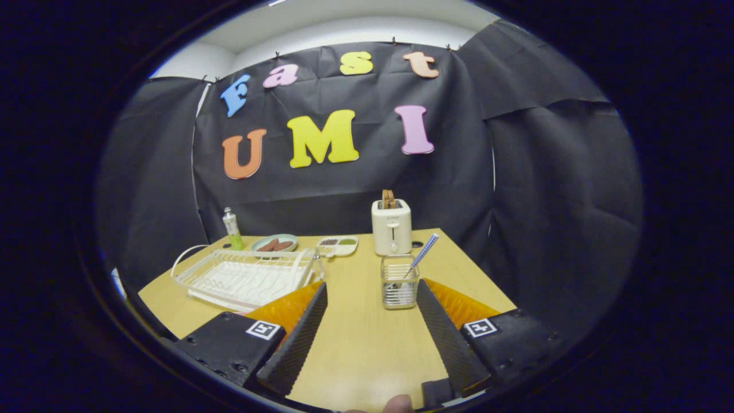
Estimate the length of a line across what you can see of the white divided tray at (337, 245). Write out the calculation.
Actual size ≈ 14.4 cm
Opposite edges: (319, 247), (357, 245)
Apparent size = √((357 − 319)² + (247 − 245)²) = 38 px
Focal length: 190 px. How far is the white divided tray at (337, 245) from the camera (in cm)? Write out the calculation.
Depth = focal length × actual size / apparent size = 190 × 14.4 / 38 = 72.0 cm
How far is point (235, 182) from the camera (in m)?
0.81
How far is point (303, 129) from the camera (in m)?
0.80
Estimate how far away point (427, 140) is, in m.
0.83
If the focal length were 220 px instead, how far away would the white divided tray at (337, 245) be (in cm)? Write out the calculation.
Depth = focal length × actual size / apparent size = 220 × 14.4 / 38 = 83.4 cm
